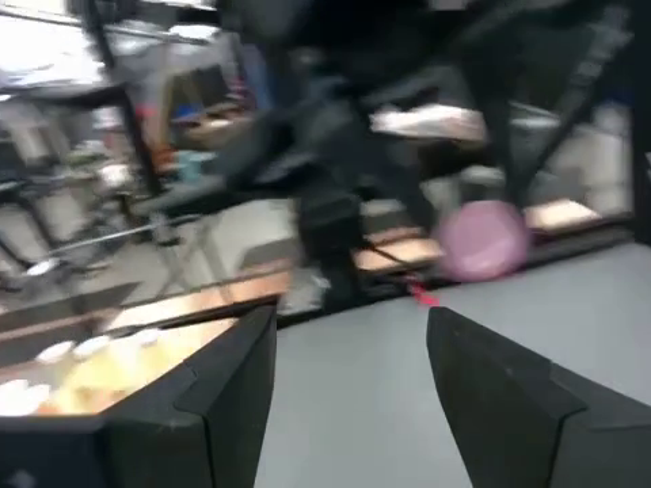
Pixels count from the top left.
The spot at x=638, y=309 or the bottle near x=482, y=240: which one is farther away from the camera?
spot at x=638, y=309

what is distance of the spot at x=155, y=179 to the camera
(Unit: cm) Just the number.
80.6

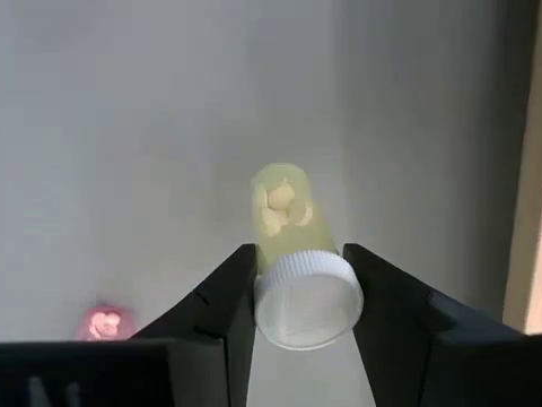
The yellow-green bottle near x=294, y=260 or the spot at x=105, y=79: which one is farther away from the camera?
spot at x=105, y=79

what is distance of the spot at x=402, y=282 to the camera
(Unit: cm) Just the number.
8.1

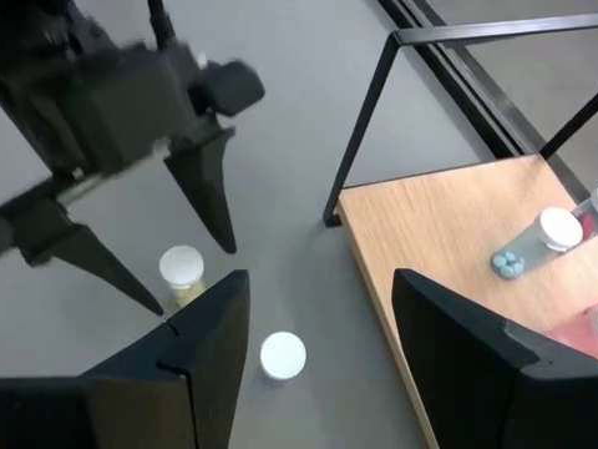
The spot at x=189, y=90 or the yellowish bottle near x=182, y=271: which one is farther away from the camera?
yellowish bottle near x=182, y=271

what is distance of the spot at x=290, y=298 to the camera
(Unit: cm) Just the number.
31.3

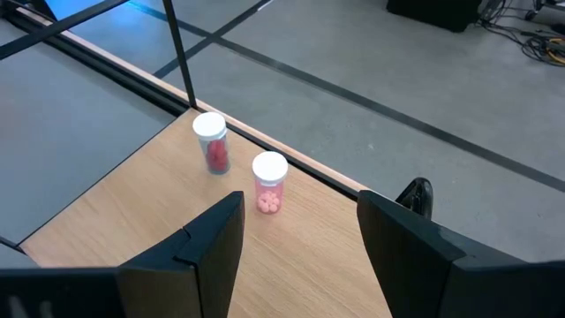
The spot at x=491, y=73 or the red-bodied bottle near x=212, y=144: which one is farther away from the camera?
spot at x=491, y=73

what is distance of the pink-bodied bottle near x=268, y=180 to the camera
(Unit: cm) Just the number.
20.4

